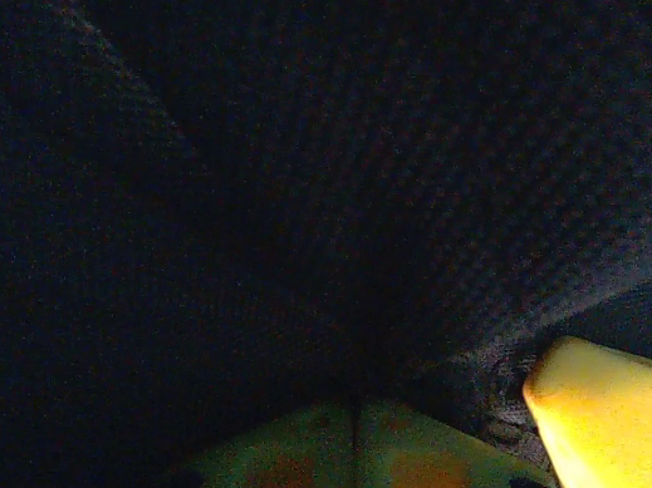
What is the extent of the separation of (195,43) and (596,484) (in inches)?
4.01

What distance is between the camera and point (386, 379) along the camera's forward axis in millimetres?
91

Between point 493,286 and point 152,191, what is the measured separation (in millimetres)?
55

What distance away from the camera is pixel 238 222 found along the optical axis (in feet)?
0.268

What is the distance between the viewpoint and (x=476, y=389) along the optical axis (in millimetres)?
98

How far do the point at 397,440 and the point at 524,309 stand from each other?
0.094 feet

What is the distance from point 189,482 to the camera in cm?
6.3

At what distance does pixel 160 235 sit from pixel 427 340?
0.047 meters

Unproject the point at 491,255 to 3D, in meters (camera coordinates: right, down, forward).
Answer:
(0.025, 0.002, 0.072)

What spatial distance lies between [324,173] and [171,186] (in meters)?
0.025

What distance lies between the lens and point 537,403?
9.5 cm

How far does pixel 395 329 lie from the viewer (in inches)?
3.35

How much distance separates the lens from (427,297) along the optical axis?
80mm

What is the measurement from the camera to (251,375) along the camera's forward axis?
86 millimetres

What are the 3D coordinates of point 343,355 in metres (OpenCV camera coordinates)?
(0.003, 0.021, 0.091)

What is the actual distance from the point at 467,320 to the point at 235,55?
0.053m

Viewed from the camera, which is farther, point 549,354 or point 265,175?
point 549,354

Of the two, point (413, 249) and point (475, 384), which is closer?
point (413, 249)

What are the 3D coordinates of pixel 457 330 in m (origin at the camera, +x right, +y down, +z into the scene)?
(0.022, 0.014, 0.080)

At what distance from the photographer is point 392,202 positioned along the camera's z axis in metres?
0.073
